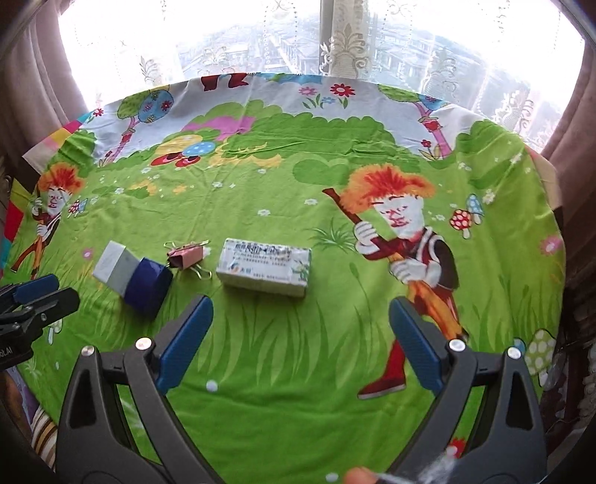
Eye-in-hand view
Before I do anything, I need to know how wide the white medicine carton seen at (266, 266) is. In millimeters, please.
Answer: roughly 39 millimeters
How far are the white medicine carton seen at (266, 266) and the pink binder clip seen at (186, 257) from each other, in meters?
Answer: roughly 0.072 meters
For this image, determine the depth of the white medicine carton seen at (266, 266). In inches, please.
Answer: roughly 6.8 inches
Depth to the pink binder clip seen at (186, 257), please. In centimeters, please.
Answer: roughly 17.9 centimeters
